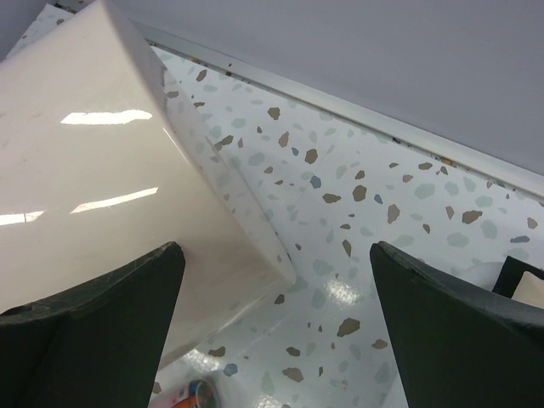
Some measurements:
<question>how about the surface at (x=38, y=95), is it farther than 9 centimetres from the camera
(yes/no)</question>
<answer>yes</answer>
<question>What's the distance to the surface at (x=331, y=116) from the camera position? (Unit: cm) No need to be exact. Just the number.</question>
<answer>40</answer>
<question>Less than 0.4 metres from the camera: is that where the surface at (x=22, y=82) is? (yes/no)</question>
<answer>yes</answer>
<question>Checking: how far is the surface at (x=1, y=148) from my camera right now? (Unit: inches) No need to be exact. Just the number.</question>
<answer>5</answer>
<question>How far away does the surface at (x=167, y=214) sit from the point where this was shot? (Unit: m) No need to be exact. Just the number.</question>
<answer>0.14</answer>
